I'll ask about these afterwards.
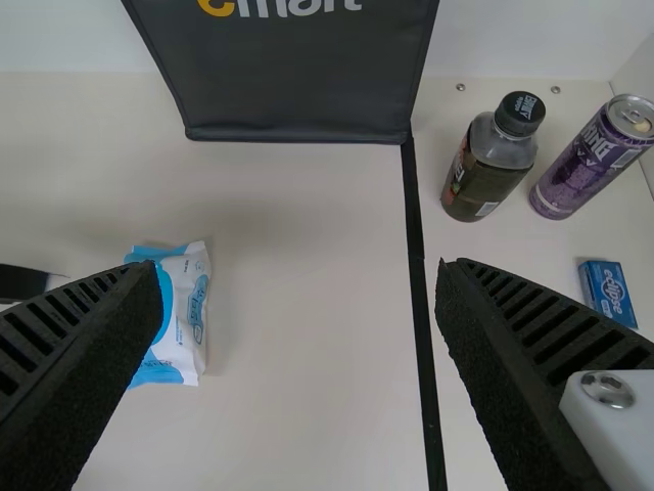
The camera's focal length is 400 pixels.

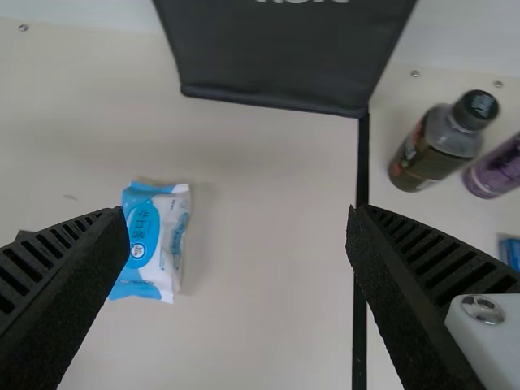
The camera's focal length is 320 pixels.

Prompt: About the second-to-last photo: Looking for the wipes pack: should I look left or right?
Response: left

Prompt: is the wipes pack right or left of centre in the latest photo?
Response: left

